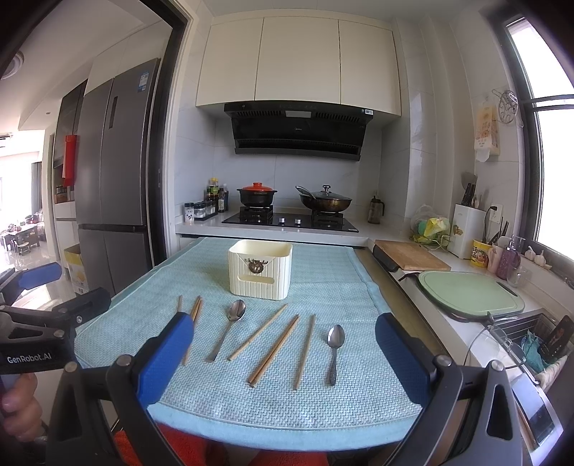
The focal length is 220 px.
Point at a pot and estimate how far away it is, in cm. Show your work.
Pixel: (323, 201)
Edges: (300, 198), (350, 198)
Span in pixels = 350 - 300 = 50 px
Real span ≈ 29.9 cm
Depth = focal length * real span / span in pixels = 220 * 29.9 / 50 = 131.6 cm
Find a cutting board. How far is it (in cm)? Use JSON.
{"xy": [409, 256], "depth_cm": 73.3}
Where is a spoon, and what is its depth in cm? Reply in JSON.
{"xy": [236, 311], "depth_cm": 49.9}
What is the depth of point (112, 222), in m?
1.10
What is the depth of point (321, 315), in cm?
52.9
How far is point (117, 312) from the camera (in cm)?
43.8
